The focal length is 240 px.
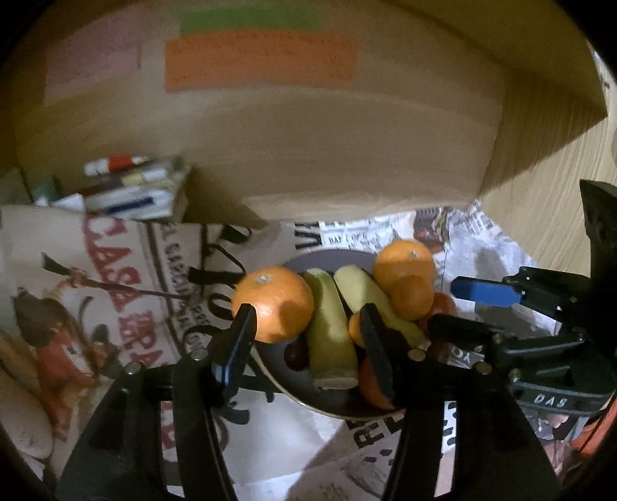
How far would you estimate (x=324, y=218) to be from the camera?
32.2 centimetres

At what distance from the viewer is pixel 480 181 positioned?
357mm

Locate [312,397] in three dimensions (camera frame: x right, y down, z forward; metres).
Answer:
(0.003, 0.106, 0.145)

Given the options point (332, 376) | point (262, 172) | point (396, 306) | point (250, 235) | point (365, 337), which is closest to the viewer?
point (365, 337)

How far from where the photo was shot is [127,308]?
15.7 centimetres

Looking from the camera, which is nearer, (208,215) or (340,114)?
(340,114)

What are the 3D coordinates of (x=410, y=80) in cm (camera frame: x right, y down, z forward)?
(12.9, -21.0, 22.0)

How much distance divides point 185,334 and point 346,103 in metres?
0.29

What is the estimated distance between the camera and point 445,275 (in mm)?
288

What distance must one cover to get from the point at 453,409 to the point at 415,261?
0.478 feet

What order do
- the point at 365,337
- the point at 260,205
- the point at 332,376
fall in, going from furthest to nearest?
the point at 260,205, the point at 332,376, the point at 365,337

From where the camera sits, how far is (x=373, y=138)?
26.5cm

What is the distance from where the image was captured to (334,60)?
19.2cm

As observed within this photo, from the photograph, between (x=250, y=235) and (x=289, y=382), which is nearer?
(x=289, y=382)

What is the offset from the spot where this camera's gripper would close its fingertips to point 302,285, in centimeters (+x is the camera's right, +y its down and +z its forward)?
(-0.4, -0.8, 4.2)

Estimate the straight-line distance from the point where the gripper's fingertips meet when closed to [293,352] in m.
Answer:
0.06

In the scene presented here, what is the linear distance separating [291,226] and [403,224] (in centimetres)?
18.3

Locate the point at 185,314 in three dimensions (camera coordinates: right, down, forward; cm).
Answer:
(-12.2, 6.6, 20.7)

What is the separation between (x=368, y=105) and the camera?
0.23m

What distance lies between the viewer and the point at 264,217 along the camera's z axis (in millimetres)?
294

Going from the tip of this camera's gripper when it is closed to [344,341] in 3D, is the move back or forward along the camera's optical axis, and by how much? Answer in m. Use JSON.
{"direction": "forward", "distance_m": 0.033}

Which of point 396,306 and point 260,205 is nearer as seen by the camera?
point 396,306

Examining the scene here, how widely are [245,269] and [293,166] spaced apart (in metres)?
0.13

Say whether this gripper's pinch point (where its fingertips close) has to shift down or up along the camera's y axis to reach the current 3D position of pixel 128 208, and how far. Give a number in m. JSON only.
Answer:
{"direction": "up", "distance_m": 0.064}

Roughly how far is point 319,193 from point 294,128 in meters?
0.09

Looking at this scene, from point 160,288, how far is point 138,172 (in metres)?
0.11

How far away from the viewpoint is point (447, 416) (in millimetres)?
137
